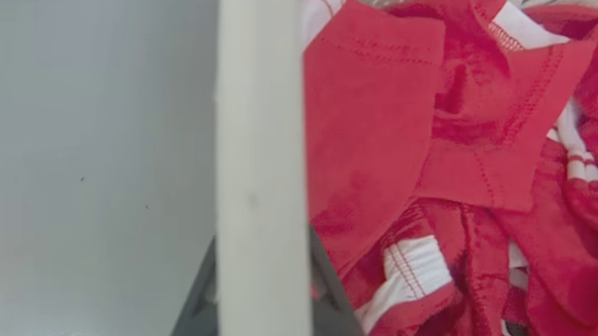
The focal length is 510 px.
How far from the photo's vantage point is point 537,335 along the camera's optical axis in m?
0.240

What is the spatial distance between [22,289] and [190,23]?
13.9 centimetres

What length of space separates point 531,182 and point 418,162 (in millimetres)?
63

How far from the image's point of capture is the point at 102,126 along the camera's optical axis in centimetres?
21.8

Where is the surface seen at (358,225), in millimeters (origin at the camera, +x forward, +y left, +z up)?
(189, -22, -21)

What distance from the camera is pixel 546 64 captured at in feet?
0.715

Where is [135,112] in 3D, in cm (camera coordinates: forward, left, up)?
(22.2, 7.4, 2.5)

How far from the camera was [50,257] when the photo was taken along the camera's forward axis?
211 mm

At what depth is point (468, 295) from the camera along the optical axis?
207mm

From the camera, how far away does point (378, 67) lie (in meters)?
0.188

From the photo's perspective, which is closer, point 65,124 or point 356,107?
point 356,107

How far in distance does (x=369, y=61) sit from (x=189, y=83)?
0.087 meters

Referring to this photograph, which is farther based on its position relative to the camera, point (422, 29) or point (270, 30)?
point (422, 29)

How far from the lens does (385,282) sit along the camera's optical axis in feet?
0.637

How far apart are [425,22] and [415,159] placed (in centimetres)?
5.4

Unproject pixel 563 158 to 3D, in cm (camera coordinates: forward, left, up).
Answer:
(24.7, -12.7, 0.5)

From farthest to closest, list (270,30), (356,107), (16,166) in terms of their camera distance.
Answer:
1. (16,166)
2. (356,107)
3. (270,30)

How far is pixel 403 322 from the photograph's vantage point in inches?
7.54

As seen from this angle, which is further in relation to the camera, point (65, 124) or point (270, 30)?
point (65, 124)

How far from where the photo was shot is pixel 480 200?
0.202 m

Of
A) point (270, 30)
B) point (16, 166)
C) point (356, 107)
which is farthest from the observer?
point (16, 166)

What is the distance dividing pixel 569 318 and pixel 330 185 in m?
0.124

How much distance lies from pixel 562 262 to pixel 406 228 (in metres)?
0.074
